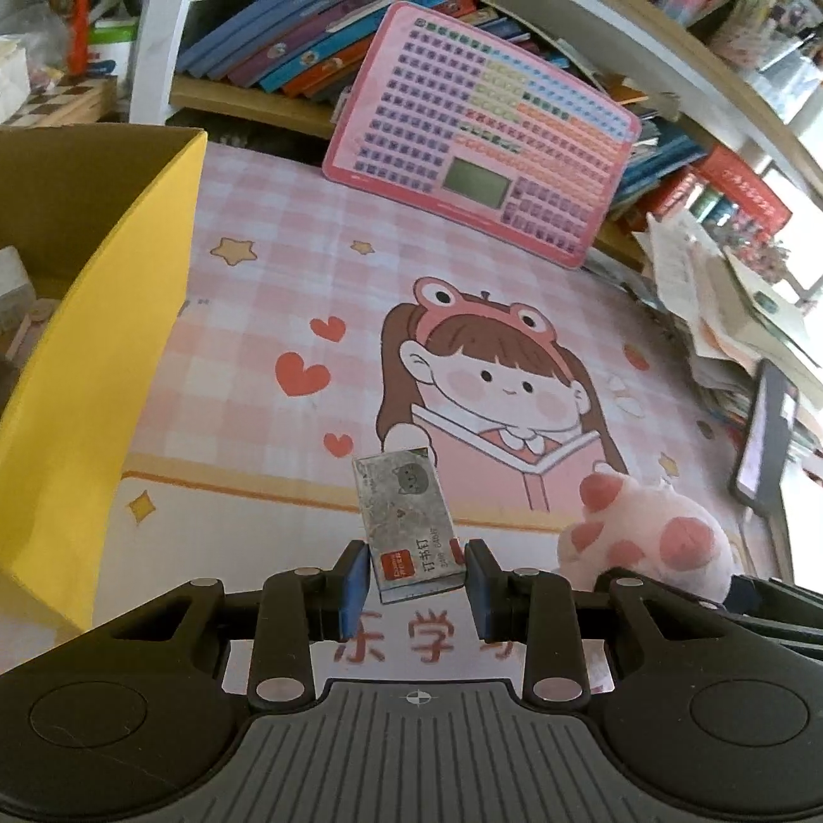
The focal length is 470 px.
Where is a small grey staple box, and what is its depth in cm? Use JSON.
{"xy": [405, 520], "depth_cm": 15.2}
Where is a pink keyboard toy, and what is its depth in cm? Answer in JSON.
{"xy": [483, 133], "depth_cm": 42.1}
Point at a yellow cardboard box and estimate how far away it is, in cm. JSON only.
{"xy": [84, 380], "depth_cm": 12.9}
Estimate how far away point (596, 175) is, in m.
0.462
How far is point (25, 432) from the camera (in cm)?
9.0
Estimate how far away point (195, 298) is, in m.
0.278
